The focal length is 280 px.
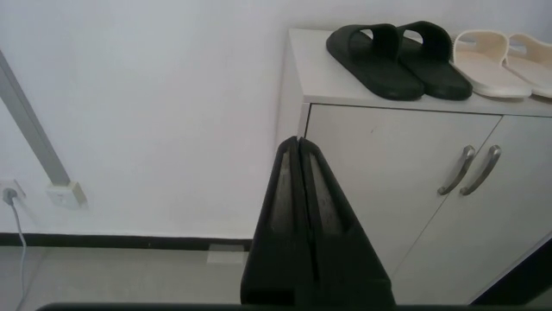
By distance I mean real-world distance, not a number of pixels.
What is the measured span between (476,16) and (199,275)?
2.460ft

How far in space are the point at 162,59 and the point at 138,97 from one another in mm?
82

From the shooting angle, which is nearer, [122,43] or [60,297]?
[122,43]

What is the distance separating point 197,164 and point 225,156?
61mm

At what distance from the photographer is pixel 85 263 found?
68.1cm

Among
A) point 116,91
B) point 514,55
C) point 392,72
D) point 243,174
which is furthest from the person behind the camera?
point 243,174

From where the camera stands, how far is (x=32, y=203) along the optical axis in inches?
24.04

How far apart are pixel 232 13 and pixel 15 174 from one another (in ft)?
1.765

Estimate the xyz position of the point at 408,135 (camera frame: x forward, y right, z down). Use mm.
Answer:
(272, 130, -21)

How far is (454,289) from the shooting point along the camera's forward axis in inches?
20.21

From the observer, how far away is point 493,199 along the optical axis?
0.347 m

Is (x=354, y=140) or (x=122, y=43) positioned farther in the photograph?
(x=122, y=43)

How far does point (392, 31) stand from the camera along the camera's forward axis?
11.69 inches

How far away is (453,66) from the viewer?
30.6cm

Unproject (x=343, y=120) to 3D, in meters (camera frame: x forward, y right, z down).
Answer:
(0.255, 0.063, -0.033)

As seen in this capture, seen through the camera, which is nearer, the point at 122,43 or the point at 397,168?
the point at 397,168

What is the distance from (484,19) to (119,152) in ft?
2.146

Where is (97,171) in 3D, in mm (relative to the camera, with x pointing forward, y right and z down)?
(559, -352, 29)

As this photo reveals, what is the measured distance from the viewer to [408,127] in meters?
0.266

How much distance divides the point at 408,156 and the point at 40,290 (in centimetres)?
81.4

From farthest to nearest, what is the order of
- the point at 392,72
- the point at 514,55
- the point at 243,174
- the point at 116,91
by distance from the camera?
1. the point at 243,174
2. the point at 116,91
3. the point at 514,55
4. the point at 392,72

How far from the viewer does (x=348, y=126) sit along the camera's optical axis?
10.22 inches

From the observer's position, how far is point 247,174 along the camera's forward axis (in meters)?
0.576
